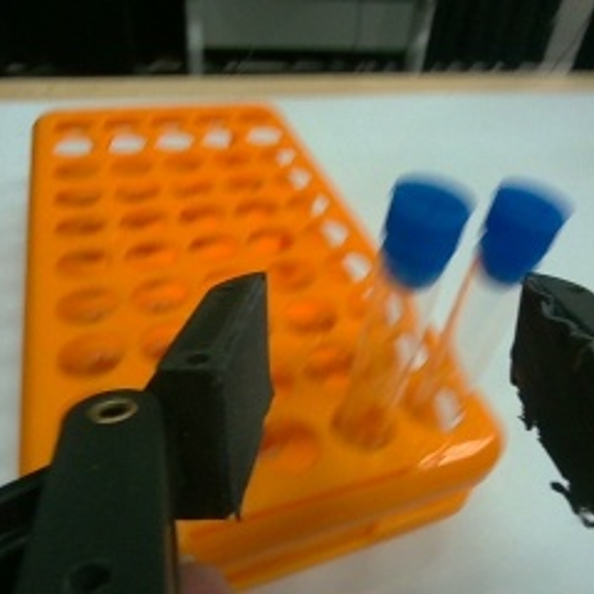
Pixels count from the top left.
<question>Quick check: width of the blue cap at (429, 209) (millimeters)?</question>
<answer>15 mm</answer>
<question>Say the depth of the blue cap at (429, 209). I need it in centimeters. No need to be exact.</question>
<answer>10 cm</answer>
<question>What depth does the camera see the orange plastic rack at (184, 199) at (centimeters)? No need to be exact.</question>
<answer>22 cm</answer>
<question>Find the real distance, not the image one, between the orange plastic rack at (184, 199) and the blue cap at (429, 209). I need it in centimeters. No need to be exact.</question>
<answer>15 cm</answer>
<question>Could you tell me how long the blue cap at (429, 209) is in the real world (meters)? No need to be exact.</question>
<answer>0.02 m</answer>
